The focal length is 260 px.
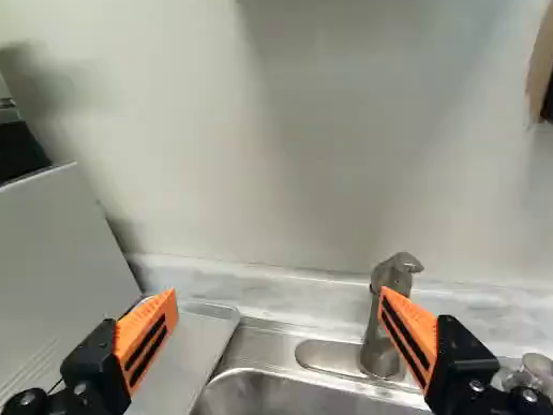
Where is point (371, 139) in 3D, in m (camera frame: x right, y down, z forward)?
(0.125, -0.087, 0.348)

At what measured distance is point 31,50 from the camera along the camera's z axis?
1.412 ft

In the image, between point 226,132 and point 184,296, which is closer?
point 226,132

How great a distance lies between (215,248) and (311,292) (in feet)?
0.67

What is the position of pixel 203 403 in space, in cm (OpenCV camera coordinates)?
(-11.0, 29.3, 34.9)

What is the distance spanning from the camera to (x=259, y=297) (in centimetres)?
48.7

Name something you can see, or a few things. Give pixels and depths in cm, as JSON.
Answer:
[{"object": "faucet", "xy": [378, 353], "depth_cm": 33.7}]

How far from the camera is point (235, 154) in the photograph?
409mm

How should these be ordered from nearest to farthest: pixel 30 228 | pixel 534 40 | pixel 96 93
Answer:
pixel 534 40, pixel 30 228, pixel 96 93

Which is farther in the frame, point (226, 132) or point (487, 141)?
point (226, 132)

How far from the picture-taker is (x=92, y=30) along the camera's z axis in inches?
15.35

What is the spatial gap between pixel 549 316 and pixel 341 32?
485 mm

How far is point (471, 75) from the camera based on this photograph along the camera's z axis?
0.966ft

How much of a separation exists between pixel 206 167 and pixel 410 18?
32.4cm

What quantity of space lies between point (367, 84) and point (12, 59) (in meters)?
0.58

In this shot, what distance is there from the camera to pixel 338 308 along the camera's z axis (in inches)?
17.60

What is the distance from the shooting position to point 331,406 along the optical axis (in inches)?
13.99

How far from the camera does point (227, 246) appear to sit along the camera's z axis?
0.49 m
